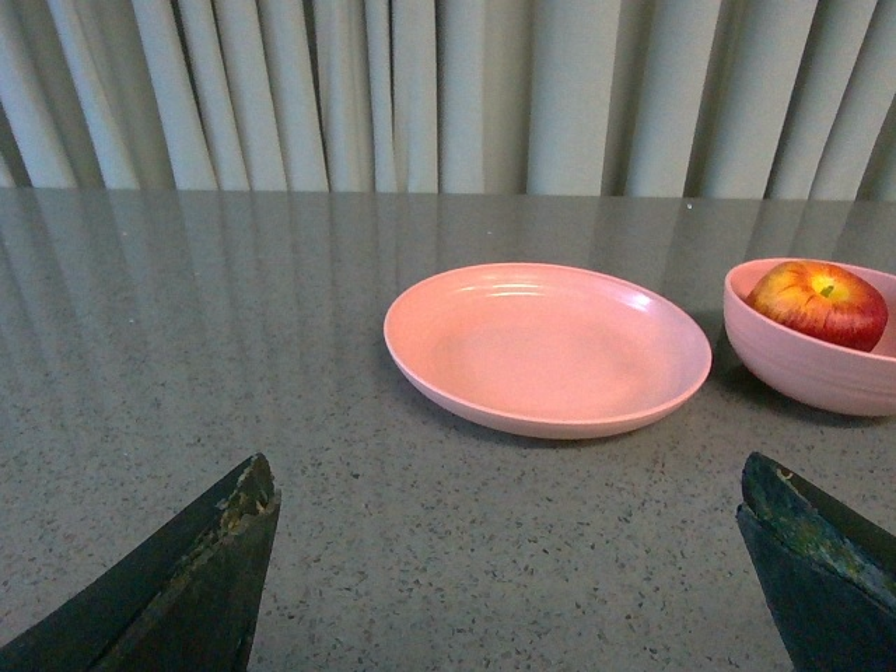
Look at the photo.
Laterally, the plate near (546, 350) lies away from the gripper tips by 5.6 cm right.
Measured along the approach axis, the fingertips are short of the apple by 19.9 cm.
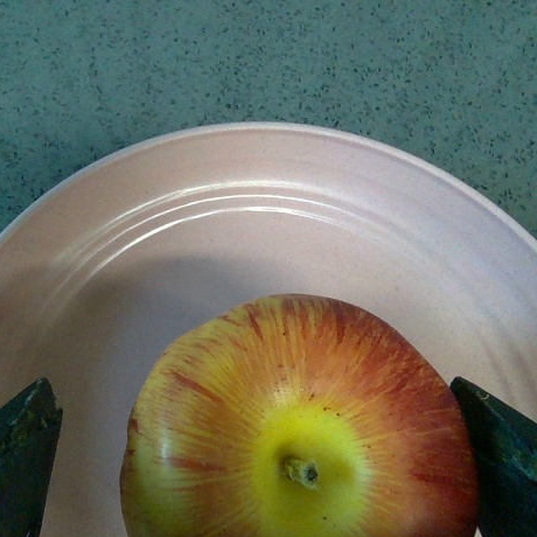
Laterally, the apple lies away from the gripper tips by 0.8 cm right.
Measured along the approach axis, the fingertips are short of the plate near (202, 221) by 7.4 cm.
